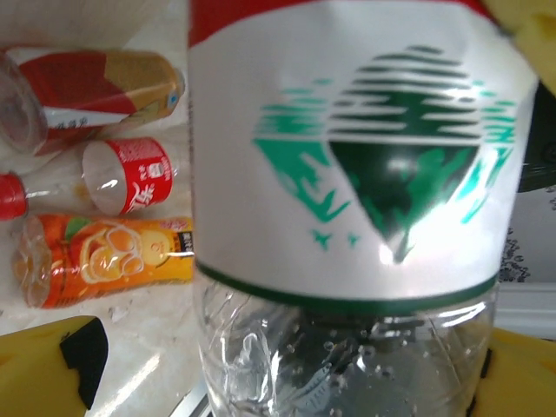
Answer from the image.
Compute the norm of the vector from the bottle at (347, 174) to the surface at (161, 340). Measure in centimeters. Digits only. 31.0
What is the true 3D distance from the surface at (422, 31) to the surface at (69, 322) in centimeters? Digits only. 9.7
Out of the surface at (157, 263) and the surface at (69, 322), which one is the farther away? surface at (157, 263)
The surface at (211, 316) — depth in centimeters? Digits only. 6.3
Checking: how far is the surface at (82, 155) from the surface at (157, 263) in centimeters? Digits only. 10.1
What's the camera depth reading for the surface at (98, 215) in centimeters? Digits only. 26.5
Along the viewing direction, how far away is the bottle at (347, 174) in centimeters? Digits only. 4.6
